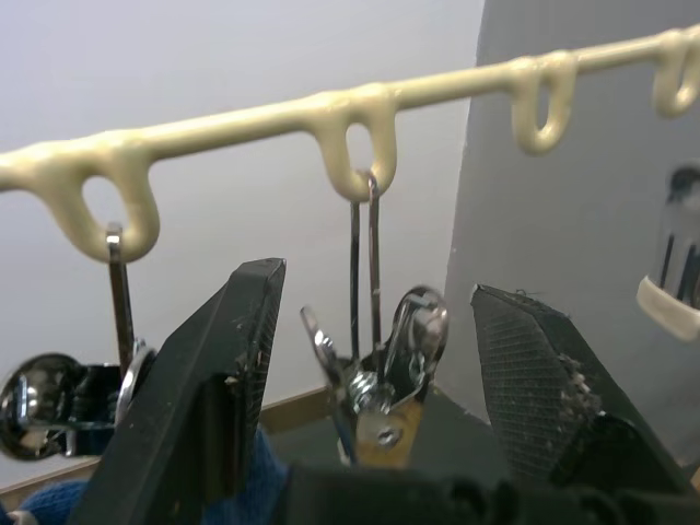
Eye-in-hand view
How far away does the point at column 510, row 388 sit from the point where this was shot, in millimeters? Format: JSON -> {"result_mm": 85}
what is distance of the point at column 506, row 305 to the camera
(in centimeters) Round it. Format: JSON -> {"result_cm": 9}
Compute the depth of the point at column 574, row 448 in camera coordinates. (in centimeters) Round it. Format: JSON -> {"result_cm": 7}
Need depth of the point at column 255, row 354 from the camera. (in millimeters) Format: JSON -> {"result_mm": 69}
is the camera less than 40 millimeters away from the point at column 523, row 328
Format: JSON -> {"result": false}
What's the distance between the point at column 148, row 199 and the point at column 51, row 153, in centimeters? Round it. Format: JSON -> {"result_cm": 2}
